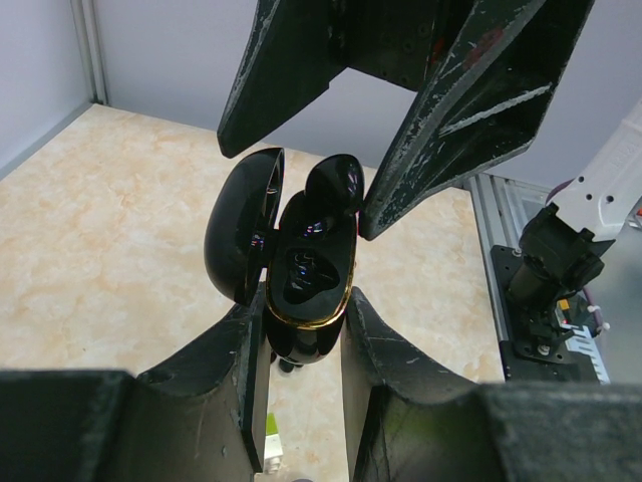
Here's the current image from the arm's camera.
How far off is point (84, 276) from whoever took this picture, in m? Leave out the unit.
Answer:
0.502
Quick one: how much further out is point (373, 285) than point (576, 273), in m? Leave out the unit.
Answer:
0.077
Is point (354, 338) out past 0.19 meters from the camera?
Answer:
no
